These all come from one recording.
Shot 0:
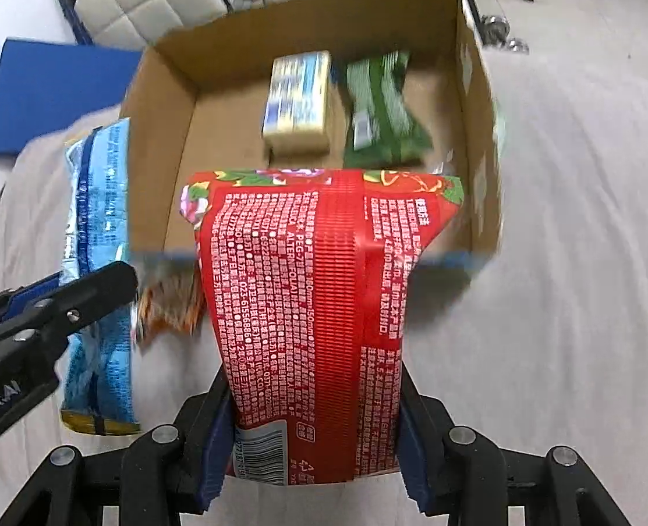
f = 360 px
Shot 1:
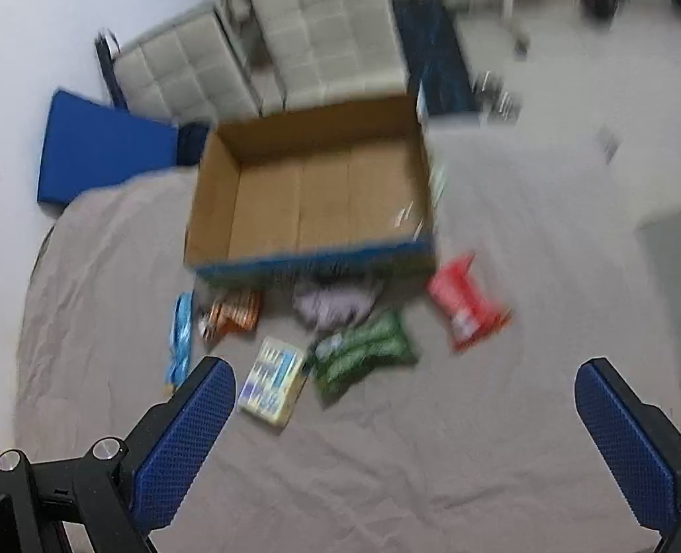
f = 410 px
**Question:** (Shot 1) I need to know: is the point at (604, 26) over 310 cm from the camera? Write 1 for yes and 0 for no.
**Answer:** 0

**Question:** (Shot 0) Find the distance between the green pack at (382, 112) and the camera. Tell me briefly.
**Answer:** Estimated at 26.3 cm.

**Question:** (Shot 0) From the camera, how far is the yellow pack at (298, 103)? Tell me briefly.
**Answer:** Approximately 27.4 cm.

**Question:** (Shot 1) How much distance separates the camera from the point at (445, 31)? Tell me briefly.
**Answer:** 153.1 cm, roughly.

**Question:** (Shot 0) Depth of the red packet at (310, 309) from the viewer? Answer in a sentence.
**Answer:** I'd estimate 8.1 cm.

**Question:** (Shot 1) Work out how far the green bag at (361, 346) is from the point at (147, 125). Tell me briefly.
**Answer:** Roughly 95.2 cm in a straight line.

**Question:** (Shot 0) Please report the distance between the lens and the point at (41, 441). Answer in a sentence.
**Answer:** It's 34.8 cm away.

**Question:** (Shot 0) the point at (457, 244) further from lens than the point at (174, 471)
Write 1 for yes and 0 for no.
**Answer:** 1

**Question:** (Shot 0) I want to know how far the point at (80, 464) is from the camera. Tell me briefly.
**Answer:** 5.6 cm.

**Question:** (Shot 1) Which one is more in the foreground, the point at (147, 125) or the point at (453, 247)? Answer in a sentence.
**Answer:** I'd say the point at (453, 247).

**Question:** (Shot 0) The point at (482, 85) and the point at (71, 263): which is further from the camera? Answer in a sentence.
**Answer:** The farther one is the point at (482, 85).

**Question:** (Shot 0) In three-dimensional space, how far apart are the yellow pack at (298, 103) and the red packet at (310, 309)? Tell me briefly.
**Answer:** About 24.2 cm.

